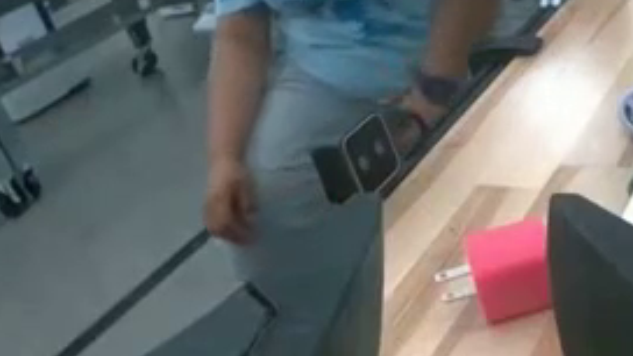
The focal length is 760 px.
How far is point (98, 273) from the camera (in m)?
2.14
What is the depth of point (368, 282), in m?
0.08
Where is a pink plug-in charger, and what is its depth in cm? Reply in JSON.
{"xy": [503, 268], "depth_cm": 33.6}
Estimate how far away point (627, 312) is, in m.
0.08
